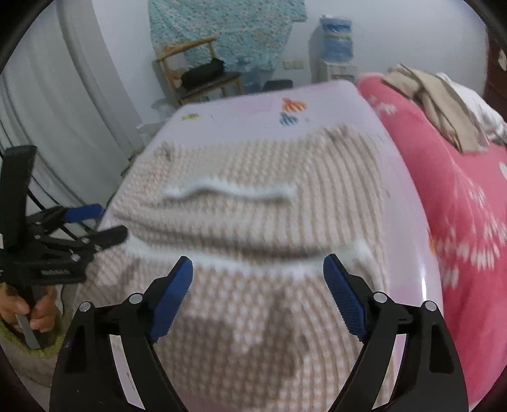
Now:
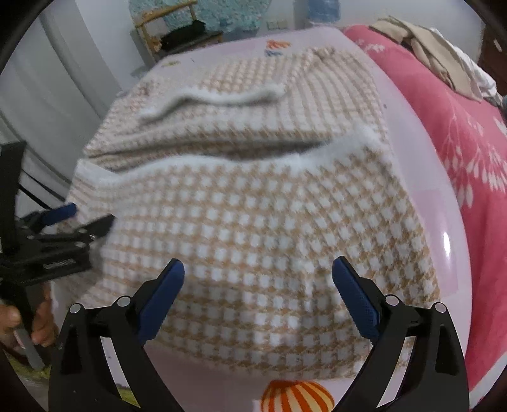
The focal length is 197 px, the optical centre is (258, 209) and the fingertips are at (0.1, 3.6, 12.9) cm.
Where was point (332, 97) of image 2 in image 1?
[338, 196]
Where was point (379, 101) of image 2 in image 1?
[381, 198]
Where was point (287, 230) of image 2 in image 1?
[285, 323]
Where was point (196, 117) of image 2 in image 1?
[217, 211]
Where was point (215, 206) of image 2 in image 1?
[234, 303]
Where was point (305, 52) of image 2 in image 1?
[318, 136]
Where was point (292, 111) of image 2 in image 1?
[300, 216]
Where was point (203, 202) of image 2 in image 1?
[225, 299]
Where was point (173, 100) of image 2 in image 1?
[195, 189]
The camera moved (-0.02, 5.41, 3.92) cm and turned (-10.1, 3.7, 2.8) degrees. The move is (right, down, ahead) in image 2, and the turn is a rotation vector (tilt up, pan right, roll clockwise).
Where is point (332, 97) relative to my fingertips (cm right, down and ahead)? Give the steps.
In image 1: (338, 196)
Lens distortion: too large to triangulate
Estimated depth ≈ 14.7 cm
Right of the camera ≈ 6.6 cm
Down from the camera ≈ -10.0 cm
Offset = (right, down, depth) - fingertips = (6.6, -10.0, 14.7) - (0.1, 3.6, 12.9) = (6.5, -13.6, 1.8) cm
If I closed now, would that point be between the fingertips? no
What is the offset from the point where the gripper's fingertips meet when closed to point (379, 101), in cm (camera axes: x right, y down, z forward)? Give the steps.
In image 1: (381, 198)
Lens distortion: too large to triangulate
Estimated depth ≈ 13.7 cm
Right of the camera ≈ 11.3 cm
Down from the camera ≈ -10.1 cm
Offset = (right, down, depth) - fingertips = (11.3, -10.1, 13.7) - (0.1, 3.6, 12.9) = (11.2, -13.7, 0.8) cm
If I closed now, would that point be between the fingertips? no
